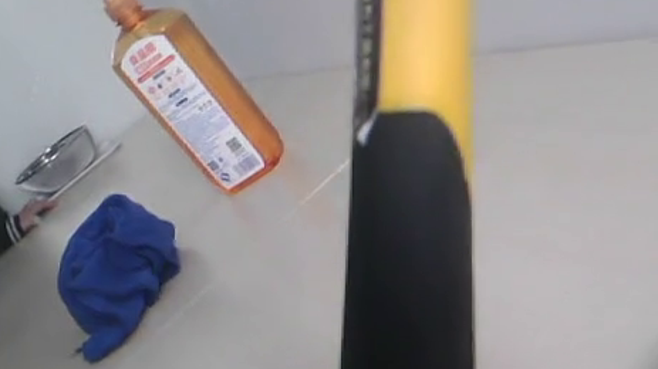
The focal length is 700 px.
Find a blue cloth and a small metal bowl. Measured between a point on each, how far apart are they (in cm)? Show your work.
Blue cloth: pixel (120, 257), depth: about 72.4 cm
Small metal bowl: pixel (68, 156), depth: about 175.7 cm
Difference across the image: about 58.8 cm
Depth difference = 175.7 - 72.4 = 103.3 cm
Total distance = sqrt(difference across the image^2 + depth difference^2) = sqrt(58.8^2 + 103.3^2) = 118.9 cm
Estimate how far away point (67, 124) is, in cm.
179.0
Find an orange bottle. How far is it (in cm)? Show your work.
Location: (164, 58)
Edge pixels: (136, 94), (204, 38)
Span in the image = sqrt((204 - 136)^2 + (94 - 38)^2) = 88 px
Physical span: about 9.9 cm
Distance = focal length * physical span / span in the image = 700 * 9.9 / 88 = 78.8 cm
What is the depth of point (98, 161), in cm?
170.2
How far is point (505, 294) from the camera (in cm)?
39.7
